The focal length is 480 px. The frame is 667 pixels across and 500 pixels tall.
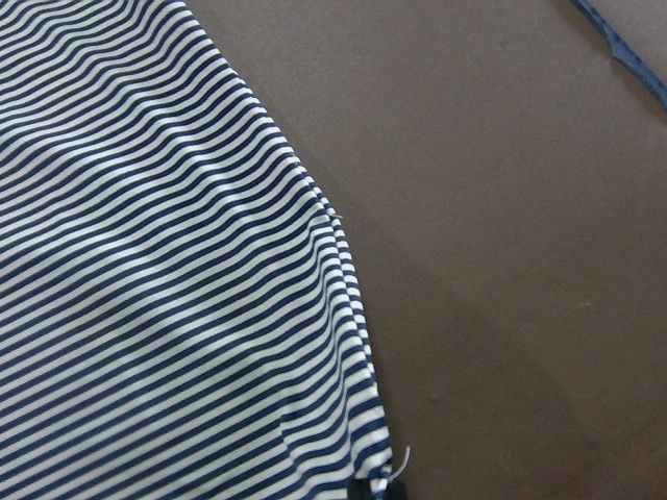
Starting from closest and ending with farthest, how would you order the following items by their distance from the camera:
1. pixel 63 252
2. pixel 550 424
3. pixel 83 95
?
pixel 550 424, pixel 63 252, pixel 83 95

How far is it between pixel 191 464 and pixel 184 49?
0.193 metres

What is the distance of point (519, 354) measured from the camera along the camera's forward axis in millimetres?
202

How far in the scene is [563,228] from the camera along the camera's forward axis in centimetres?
21.2

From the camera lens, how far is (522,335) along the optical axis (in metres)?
0.203

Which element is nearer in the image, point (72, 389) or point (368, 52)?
point (72, 389)

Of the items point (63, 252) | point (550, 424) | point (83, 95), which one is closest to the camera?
point (550, 424)

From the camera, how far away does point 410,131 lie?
22.7 cm

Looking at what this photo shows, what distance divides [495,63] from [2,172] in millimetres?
245

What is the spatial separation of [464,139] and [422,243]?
2.12 inches

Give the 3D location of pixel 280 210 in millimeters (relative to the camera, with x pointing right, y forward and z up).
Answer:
(-24, 217, 17)

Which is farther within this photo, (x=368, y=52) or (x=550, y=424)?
(x=368, y=52)

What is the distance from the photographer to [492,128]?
225 millimetres

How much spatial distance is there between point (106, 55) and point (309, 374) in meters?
0.192

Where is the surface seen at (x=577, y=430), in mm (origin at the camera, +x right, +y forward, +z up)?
(98, 193, -73)

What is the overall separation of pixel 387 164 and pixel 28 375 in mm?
184

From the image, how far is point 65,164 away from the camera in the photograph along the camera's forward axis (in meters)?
0.232

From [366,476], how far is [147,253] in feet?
0.440

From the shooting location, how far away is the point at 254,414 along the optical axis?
19.4 centimetres

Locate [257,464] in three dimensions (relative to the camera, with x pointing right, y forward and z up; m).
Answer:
(-0.030, 0.189, -0.084)

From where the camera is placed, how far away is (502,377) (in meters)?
0.200

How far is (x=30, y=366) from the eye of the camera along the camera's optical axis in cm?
20.9

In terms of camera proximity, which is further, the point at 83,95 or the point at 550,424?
the point at 83,95
